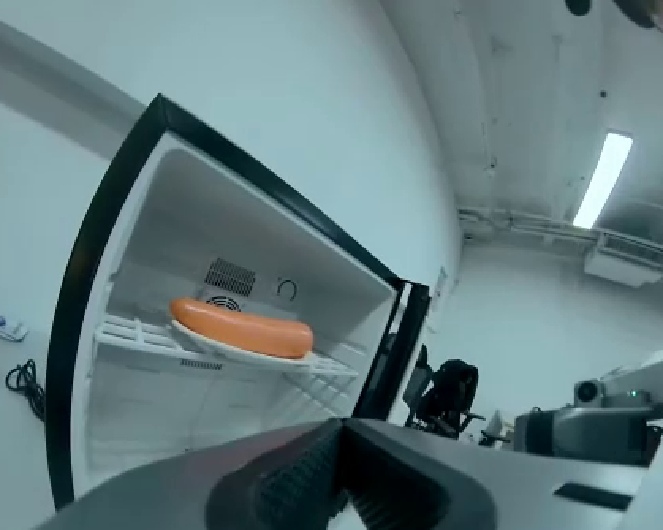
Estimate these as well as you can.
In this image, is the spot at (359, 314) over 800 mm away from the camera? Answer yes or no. No.
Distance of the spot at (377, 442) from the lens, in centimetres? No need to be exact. 7 cm.
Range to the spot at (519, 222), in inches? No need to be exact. 95 in.
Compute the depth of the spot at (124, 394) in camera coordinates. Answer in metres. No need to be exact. 0.28 m.
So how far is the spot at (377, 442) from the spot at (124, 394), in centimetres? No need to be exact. 43 cm.
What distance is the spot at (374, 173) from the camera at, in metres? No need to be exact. 1.37 m.
